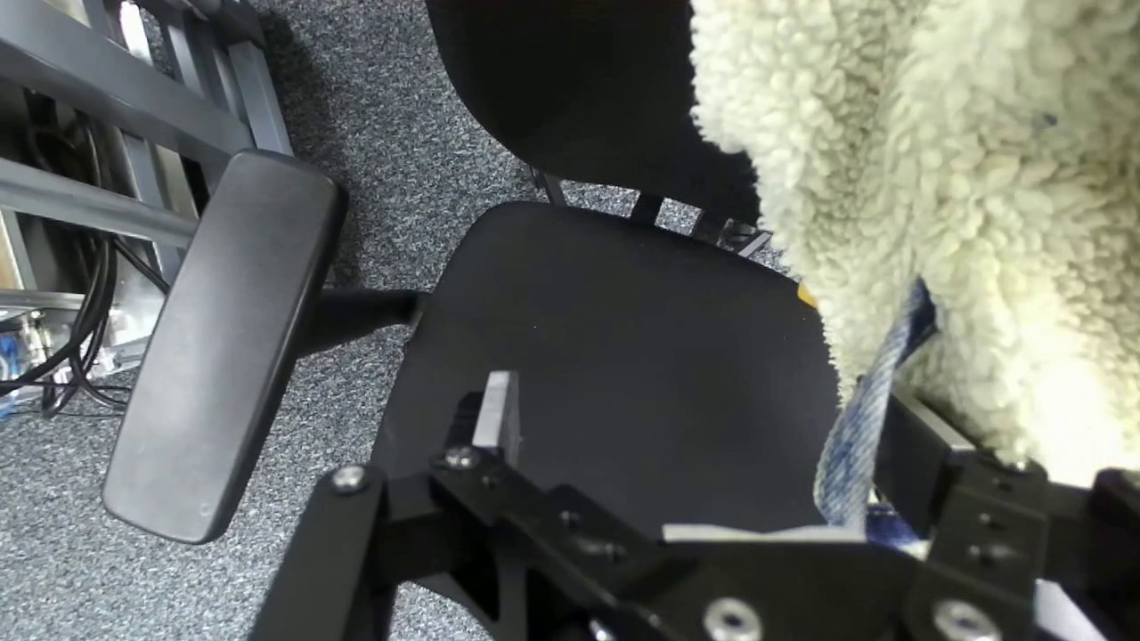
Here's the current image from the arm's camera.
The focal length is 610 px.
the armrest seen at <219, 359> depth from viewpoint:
36.0 centimeters
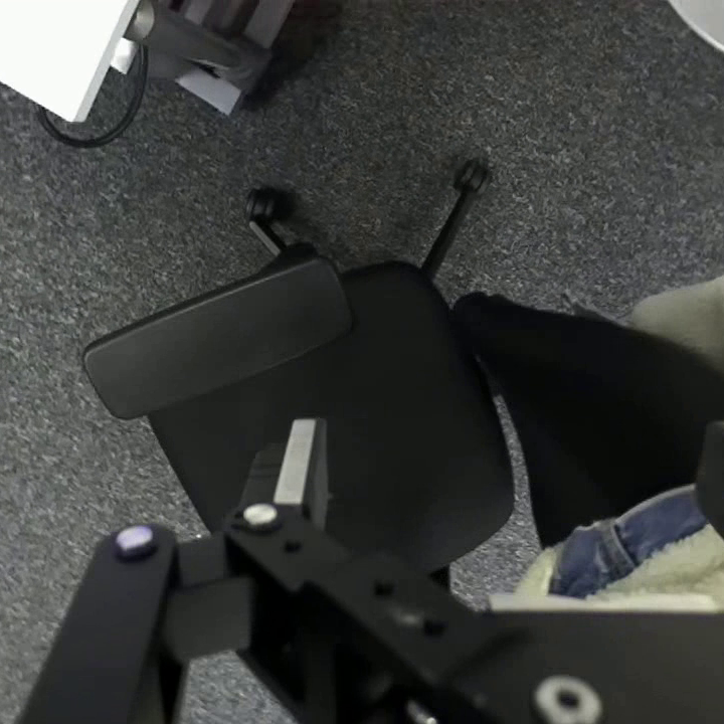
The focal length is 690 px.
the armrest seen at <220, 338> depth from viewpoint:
59.5 centimeters
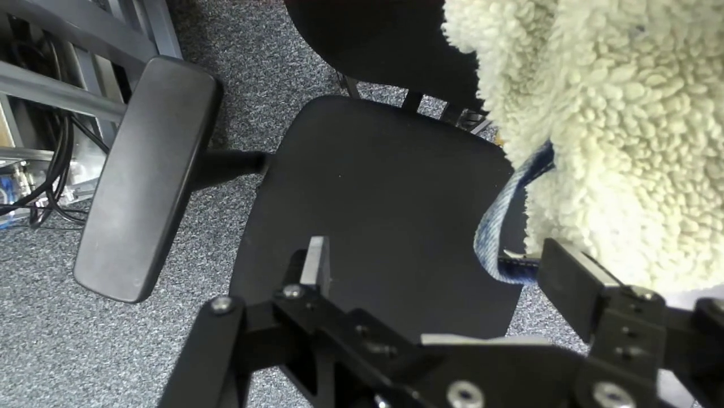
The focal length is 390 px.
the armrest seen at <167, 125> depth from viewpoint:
36.6 centimeters
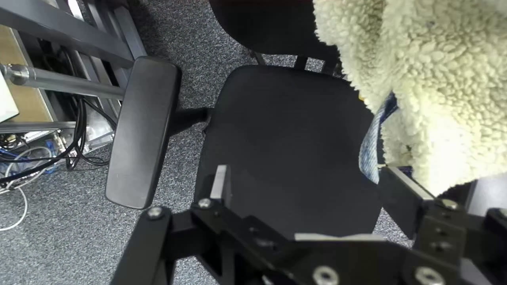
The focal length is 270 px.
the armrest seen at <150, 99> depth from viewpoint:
41.4 centimeters
